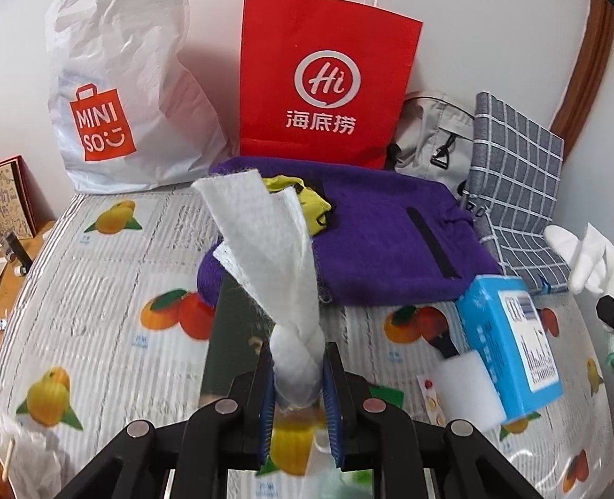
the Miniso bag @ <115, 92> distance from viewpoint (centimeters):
22.4
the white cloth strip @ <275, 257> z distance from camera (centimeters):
9.6
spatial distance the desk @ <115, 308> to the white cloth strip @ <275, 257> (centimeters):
24.2
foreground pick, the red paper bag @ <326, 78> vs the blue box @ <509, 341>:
blue box
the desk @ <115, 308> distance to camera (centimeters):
24.3
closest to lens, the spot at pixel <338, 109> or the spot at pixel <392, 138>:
spot at pixel <338, 109>
